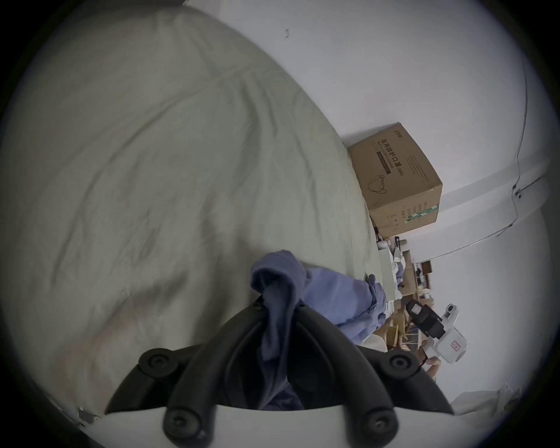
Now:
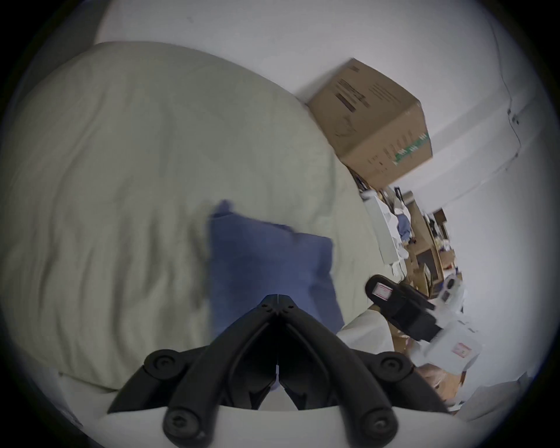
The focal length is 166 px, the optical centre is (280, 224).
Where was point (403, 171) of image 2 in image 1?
[409, 229]
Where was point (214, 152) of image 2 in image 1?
[331, 208]
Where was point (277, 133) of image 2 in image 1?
[346, 188]
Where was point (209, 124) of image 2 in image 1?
[323, 177]
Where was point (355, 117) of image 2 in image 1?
[388, 179]
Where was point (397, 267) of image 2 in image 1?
[390, 305]
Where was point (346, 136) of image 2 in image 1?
[377, 193]
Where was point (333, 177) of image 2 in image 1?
[367, 229]
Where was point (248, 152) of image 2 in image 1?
[341, 210]
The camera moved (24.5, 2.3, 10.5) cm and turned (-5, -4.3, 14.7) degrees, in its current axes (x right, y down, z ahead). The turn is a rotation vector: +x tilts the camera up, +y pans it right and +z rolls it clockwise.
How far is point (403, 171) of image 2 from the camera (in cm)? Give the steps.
Same point in image 1: (409, 229)
Lens distortion: too large to triangulate
Depth ≈ 84.3 cm
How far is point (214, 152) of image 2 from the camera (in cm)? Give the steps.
Same point in image 1: (331, 208)
Lens distortion: too large to triangulate
Depth ≈ 25.9 cm
